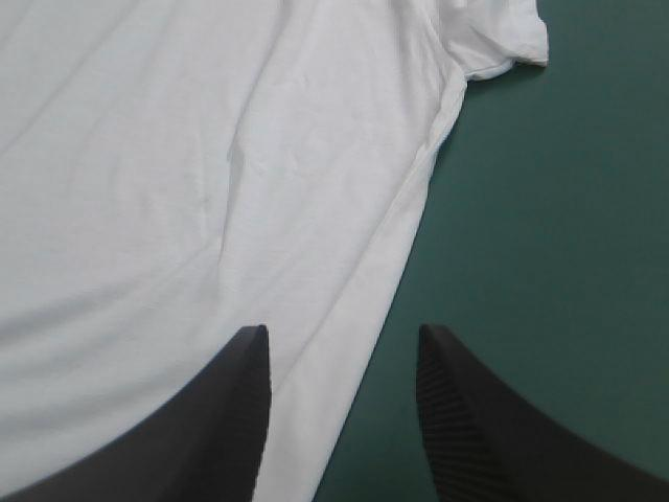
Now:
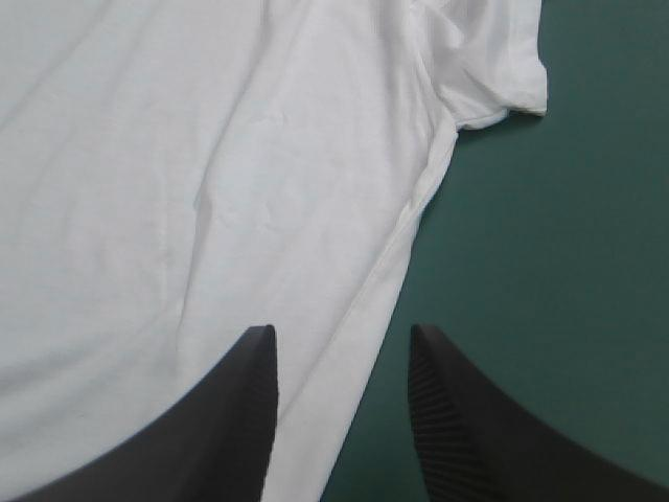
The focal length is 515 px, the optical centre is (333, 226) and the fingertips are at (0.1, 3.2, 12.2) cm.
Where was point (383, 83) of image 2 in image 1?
[395, 45]
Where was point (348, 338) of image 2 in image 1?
[374, 261]
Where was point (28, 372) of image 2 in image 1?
[83, 303]
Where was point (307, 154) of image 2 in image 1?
[329, 110]
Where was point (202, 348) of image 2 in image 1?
[240, 277]
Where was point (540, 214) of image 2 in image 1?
[547, 151]
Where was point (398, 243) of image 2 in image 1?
[416, 177]
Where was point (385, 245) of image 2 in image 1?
[404, 180]
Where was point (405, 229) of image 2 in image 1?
[421, 166]
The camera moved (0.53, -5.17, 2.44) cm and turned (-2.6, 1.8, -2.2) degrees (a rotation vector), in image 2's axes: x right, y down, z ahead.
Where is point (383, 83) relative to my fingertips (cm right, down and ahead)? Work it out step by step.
Same point in image 1: (395, 45)
Lens distortion: small
Without the rotation = (395, 45) rotated by (2.6, -1.8, 2.2) degrees = (387, 21)
Parallax in y = 21 − 83 = -62 px
Pixels from centre = 21 − 226 = -205 px
Depth = (focal length × move down − pixels from centre × move ahead) / parallax = (515 × (-5.17) − (-205) × 2.44) / (-62) = (-2662.55 − (-500.2)) / (-62) = -2162.35 / (-62) = 34.9 cm
Right of the camera = (x − centre x) × depth / focal length = (383 − 333) × 34.9 / 515 = 3.4 cm
Down from the camera = (y − centre y) × depth / focal length = (83 − 226) × 34.9 / 515 = -9.7 cm
From the fingertips = (right, down, depth) − fingertips = (3.4, -9.7, 34.9) − (0.1, 3.2, 12.2) = (3.3, -12.9, 22.7) cm
Between the fingers? no
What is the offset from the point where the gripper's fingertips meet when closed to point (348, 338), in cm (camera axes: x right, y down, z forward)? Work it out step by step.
Same point in image 1: (374, 261)
Lens distortion: small
Without the rotation = (374, 261) rotated by (2.6, -1.8, 2.2) degrees = (357, 239)
Parallax in y = 239 − 338 = -99 px
Pixels from centre = 239 − 226 = 13 px
Depth = (focal length × move down − pixels from centre × move ahead) / parallax = (515 × (-5.17) − 13 × 2.44) / (-99) = (-2662.55 − 31.72) / (-99) = -2694.27 / (-99) = 27.2 cm
Right of the camera = (x − centre x) × depth / focal length = (348 − 333) × 27.2 / 515 = 0.8 cm
Down from the camera = (y − centre y) × depth / focal length = (338 − 226) × 27.2 / 515 = 5.9 cm
From the fingertips = (right, down, depth) − fingertips = (0.8, 5.9, 27.2) − (0.1, 3.2, 12.2) = (0.7, 2.7, 15.0) cm
Between the fingers? no
